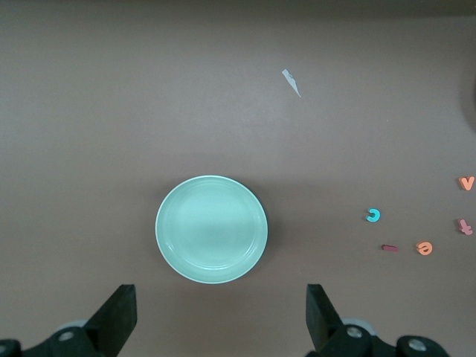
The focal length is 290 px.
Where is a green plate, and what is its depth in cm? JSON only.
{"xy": [210, 223], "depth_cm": 52.5}
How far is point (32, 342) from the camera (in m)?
0.565
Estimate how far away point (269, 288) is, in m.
0.547
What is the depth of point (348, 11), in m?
0.481
